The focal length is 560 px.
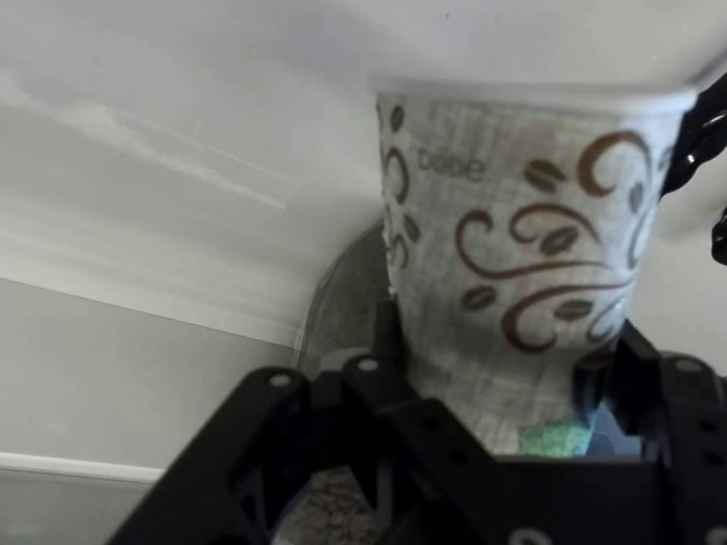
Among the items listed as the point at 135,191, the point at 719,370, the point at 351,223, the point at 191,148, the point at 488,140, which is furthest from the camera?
the point at 719,370

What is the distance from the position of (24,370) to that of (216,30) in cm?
22.1

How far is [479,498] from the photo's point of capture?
2.95 inches

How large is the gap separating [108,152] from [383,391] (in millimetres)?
215

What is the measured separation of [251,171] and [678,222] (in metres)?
0.255

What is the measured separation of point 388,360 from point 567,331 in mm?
42

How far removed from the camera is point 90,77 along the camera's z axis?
0.770 ft

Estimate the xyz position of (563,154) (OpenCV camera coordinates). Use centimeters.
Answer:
(3.9, -2.3, 10.7)

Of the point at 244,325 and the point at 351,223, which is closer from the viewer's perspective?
the point at 351,223

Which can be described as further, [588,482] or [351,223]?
[351,223]

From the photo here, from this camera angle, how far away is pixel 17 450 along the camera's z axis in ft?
0.980

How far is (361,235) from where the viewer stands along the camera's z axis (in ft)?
1.061

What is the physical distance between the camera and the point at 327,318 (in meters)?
0.305

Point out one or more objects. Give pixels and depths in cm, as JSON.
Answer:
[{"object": "cup", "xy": [528, 227], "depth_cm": 11.5}]

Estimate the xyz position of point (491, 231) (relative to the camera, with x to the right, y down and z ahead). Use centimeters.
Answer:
(2.7, -0.9, 11.7)

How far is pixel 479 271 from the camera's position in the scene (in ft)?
0.400

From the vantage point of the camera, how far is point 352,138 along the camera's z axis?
0.267 metres

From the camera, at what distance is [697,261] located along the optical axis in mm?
367
